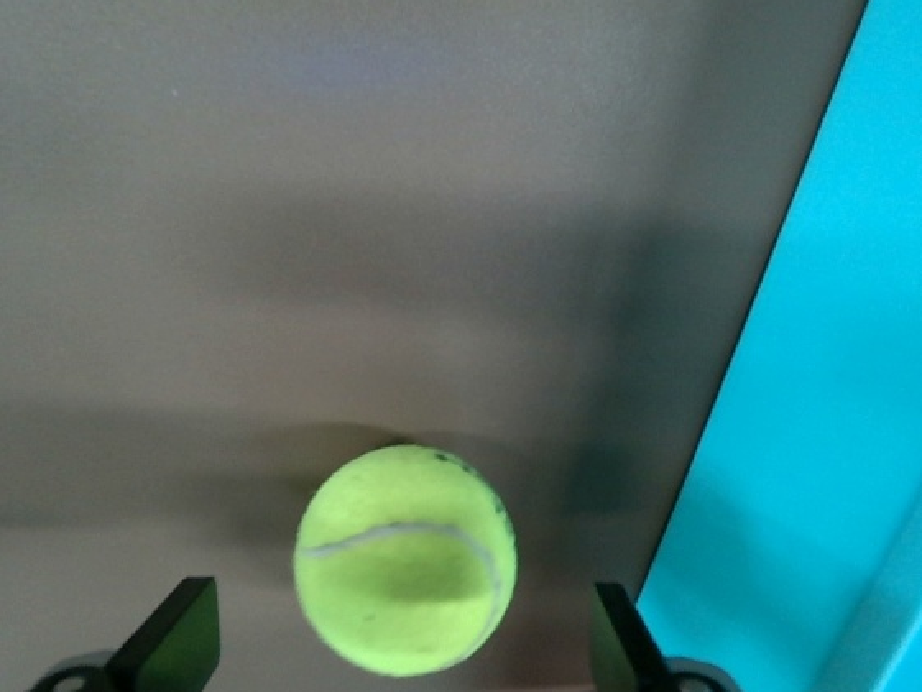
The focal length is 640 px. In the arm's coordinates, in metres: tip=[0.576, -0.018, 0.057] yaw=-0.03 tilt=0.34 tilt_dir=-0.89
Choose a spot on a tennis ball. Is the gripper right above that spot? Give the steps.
Tennis ball: at (406, 561)
Where the gripper would land: (404, 579)
Error right in the picture ≈ 0.001 m
Error up in the picture ≈ 0.004 m
Picture right, in the arm's axes = (cos(yaw), sin(yaw)) = (cos(-0.03), sin(-0.03)) = (1.000, -0.030)
Picture up, in the arm's axes = (-sin(yaw), cos(yaw)) = (0.030, 1.000)
Move = error right * picture right + error up * picture up = 0.001 * (1.000, -0.030) + 0.004 * (0.030, 1.000) = (0.001, 0.004) m
Goal = tip + move = (0.576, -0.018) + (0.001, 0.004) = (0.577, -0.014) m
Distance to move = sqrt(0.001^2 + 0.004^2) = 0.004 m
Lined up (within 0.02 m)? 0.004 < 0.02, so yes
